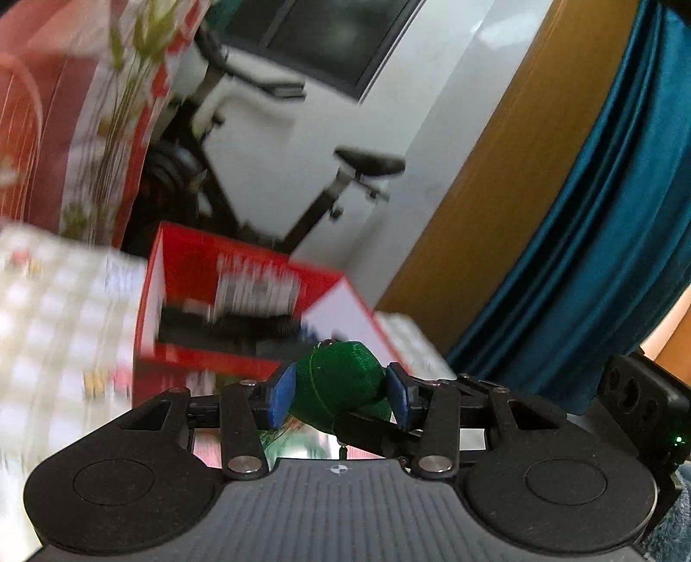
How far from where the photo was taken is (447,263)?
2.896ft

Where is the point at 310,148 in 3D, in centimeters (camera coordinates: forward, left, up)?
(125.1, 11.9, 59.9)

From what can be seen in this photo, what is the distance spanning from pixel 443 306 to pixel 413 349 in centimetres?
29.4

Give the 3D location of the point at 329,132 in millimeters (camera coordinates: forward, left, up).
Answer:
(1228, 41, 668)

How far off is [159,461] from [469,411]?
89 millimetres

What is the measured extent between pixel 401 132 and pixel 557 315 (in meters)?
0.97

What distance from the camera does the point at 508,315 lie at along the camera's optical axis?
943 mm

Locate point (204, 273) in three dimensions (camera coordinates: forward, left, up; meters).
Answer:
(0.436, 0.194, 0.027)

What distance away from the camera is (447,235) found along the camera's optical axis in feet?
2.77

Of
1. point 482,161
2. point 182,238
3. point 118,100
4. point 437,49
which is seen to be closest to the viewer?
point 182,238

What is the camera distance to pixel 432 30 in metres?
1.01

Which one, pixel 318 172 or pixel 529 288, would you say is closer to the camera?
pixel 529 288

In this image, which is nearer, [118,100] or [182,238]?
[182,238]

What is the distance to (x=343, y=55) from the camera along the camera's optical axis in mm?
1161

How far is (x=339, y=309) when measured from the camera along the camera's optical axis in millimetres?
509

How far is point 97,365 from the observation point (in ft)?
0.97

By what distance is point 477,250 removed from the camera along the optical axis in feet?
2.84

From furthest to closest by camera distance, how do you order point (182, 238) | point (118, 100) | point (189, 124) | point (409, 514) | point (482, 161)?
1. point (189, 124)
2. point (482, 161)
3. point (118, 100)
4. point (182, 238)
5. point (409, 514)

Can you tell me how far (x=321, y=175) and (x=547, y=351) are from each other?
1.09m

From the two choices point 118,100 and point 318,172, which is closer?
point 118,100

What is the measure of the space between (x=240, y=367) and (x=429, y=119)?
1.30m

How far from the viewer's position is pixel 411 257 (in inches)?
35.76

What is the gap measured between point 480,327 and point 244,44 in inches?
59.40
